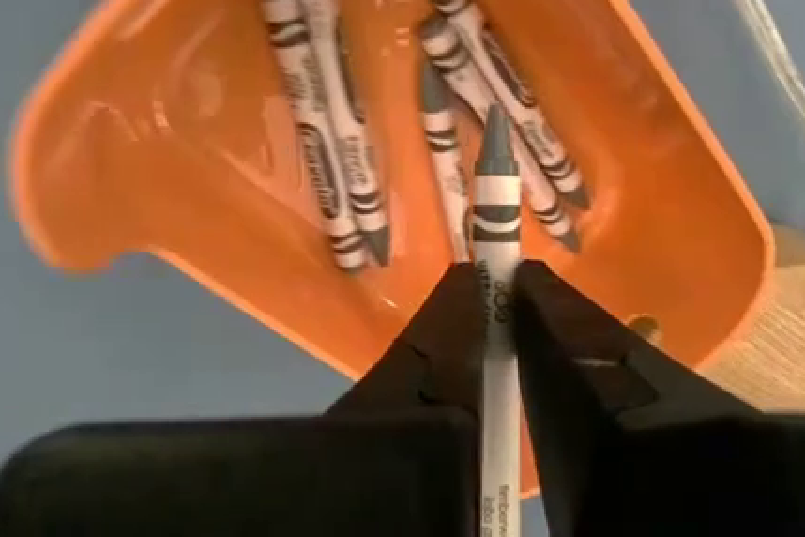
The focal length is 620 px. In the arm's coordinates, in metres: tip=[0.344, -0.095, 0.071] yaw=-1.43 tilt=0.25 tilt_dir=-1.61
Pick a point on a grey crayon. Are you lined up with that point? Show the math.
Grey crayon: pixel (494, 209)
Where the gripper would land: (413, 165)
Error right in the picture ≈ -0.002 m
Error up in the picture ≈ 0.020 m, ignoring height (the point only appears below the landing spot because of the viewpoint)
Picture right, in the arm's axes = (cos(yaw), sin(yaw)) = (cos(-1.43), sin(-1.43)) = (0.140, -0.990)
Picture up, in the arm's axes = (-sin(yaw), cos(yaw)) = (0.990, 0.140)
Move = error right × picture right + error up × picture up = -0.002 × (0.140, -0.990) + 0.020 × (0.990, 0.140) = (0.020, 0.005) m
Target = tip + move = (0.344, -0.095) + (0.020, 0.005) = (0.364, -0.090) m
Distance to move = √(0.020² + 0.005²) = 0.021 m
Lined up (within 0.02 m)? 0.021 ≥ 0.02, so no
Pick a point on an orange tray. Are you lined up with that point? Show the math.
Orange tray: pixel (102, 183)
Where the gripper would land: (413, 165)
Error right in the picture ≈ -0.070 m
Error up in the picture ≈ 0.016 m, ignoring height (the point only appears below the landing spot because of the viewpoint)
Picture right, in the arm's axes = (cos(yaw), sin(yaw)) = (cos(-1.43), sin(-1.43)) = (0.140, -0.990)
Picture up, in the arm's axes = (-sin(yaw), cos(yaw)) = (0.990, 0.140)
Move = error right × picture right + error up × picture up = -0.070 × (0.140, -0.990) + 0.016 × (0.990, 0.140) = (0.006, 0.072) m
Target = tip + move = (0.344, -0.095) + (0.006, 0.072) = (0.350, -0.023) m
Distance to move = √(0.006² + 0.072²) = 0.072 m
Lined up (within 0.02 m)? 0.072 ≥ 0.02, so no
